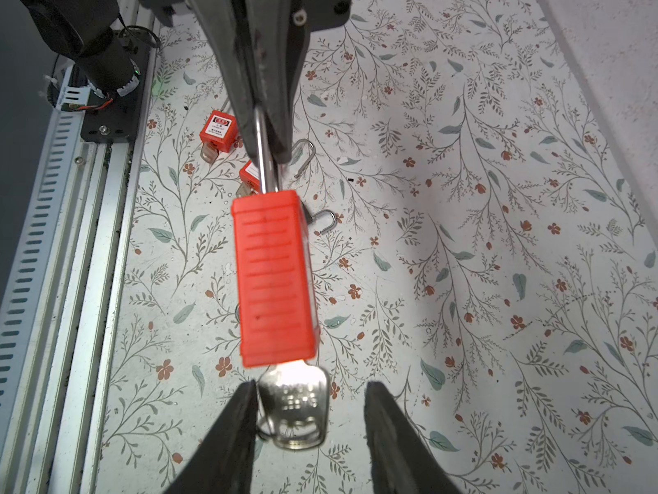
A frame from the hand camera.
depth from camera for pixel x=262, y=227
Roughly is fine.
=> 8 cm
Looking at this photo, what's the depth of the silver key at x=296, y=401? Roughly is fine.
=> 9 cm
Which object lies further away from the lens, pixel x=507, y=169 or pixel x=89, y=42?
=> Pixel x=507, y=169
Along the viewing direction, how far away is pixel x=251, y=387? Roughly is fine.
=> 9 cm
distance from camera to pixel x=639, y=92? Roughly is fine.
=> 46 cm
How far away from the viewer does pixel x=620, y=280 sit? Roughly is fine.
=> 39 cm
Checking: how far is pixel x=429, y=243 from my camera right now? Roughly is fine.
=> 37 cm
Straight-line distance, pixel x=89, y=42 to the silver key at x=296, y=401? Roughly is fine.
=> 43 cm
